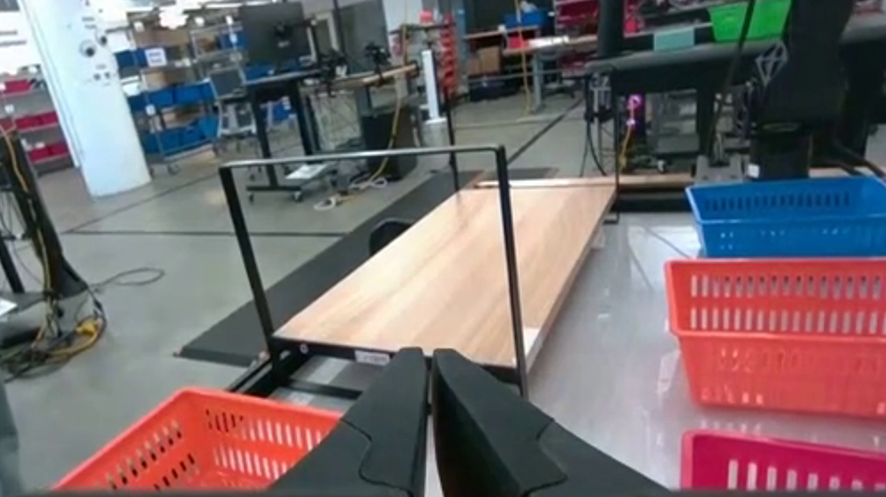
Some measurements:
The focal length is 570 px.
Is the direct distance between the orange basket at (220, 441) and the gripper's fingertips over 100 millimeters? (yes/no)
yes
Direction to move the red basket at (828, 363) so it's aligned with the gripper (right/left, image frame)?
left
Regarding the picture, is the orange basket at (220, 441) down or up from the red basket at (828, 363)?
down
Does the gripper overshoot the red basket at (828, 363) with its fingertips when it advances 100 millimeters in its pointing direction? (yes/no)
no
